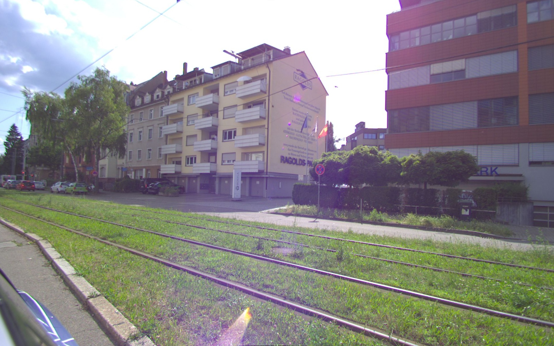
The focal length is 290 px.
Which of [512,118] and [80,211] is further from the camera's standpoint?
[512,118]

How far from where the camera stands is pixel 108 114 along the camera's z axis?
3893 cm

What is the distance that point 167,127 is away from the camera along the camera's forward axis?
4169 cm

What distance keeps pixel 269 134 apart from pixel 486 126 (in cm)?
2089

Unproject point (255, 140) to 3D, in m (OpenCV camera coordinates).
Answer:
(-1.82, -3.28, 30.74)

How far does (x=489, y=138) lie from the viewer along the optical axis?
26.8 metres

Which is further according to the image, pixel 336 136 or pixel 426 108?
pixel 336 136

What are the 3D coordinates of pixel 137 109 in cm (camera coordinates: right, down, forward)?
(-2287, -1035, 4876)

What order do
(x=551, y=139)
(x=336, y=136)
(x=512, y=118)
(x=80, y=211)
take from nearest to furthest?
(x=80, y=211) → (x=551, y=139) → (x=512, y=118) → (x=336, y=136)

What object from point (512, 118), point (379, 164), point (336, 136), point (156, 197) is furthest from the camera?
point (336, 136)

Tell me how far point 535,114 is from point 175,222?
1229 inches

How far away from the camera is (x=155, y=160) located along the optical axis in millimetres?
45350

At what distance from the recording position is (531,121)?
25.5 metres

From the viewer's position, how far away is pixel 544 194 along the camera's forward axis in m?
24.7

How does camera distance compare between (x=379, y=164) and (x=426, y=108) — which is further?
(x=426, y=108)

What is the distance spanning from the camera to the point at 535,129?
25175 millimetres

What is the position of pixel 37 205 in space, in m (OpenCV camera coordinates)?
(-13.70, 1.90, 16.80)

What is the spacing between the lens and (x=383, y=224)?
13.4 meters

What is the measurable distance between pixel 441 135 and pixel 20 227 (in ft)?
106

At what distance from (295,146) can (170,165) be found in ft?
66.9

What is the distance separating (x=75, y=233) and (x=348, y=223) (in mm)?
10873

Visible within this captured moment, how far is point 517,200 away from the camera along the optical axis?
71.8 feet

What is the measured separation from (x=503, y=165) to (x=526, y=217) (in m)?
6.61
